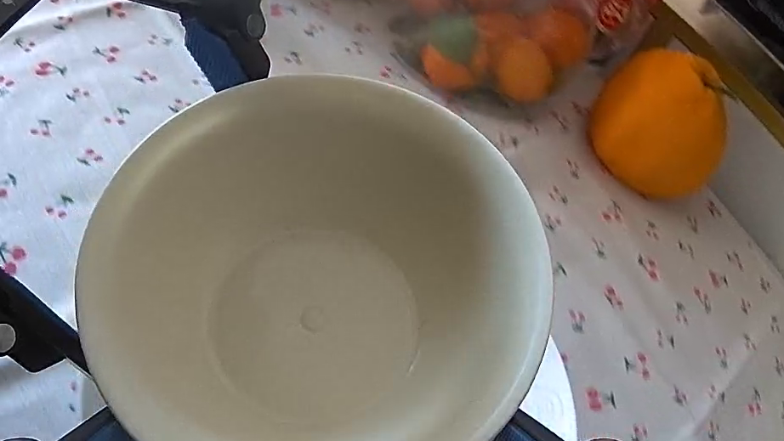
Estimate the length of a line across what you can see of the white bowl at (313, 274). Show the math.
True size ≈ 9.9 cm
Edge pixels: (76, 293), (552, 293)
Size in pixels = 552 - 76 = 476 px
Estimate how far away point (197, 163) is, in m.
0.149
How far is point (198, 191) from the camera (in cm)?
15.0
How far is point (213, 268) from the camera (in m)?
0.153
